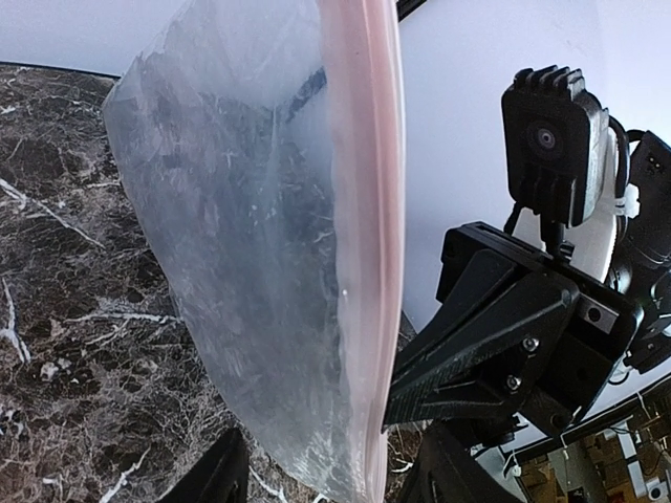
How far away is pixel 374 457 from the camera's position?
0.116 meters

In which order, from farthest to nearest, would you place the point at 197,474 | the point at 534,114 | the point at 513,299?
the point at 513,299
the point at 534,114
the point at 197,474

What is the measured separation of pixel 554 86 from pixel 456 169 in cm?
64.7

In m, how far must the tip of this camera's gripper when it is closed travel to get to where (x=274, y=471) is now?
0.265

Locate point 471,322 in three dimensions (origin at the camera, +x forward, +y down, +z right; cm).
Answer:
(11.7, 2.4, 5.1)

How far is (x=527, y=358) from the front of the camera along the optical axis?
0.121 m

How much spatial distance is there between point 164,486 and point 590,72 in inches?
35.56

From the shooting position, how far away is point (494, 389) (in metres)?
0.134

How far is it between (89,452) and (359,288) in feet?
0.820

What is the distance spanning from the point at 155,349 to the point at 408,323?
0.528 m

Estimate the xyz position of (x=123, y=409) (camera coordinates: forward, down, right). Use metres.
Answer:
(0.234, 0.123, -0.160)

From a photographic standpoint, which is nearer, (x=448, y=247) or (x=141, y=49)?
(x=448, y=247)

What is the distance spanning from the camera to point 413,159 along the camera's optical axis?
0.732 meters

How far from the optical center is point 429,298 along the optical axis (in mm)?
756

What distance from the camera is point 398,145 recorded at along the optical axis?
0.069m

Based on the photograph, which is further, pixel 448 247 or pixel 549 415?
pixel 448 247

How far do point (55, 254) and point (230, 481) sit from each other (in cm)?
28.3

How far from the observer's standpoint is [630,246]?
15.2 centimetres

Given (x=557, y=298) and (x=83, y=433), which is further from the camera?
(x=83, y=433)

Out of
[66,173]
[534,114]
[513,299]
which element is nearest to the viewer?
[534,114]

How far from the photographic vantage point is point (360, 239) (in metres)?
0.079

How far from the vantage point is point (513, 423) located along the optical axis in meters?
0.490

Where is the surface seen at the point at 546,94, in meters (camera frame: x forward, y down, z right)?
(0.091, -0.050, 0.070)

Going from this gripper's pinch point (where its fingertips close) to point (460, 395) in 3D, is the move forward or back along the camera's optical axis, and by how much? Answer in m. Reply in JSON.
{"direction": "forward", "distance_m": 0.034}

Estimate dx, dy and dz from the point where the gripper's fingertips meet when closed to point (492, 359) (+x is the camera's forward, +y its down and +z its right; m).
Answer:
(0.041, -0.010, 0.066)

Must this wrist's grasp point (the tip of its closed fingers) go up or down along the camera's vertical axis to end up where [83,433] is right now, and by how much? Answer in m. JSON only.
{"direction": "down", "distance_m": 0.078}

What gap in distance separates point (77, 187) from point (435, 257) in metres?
0.657
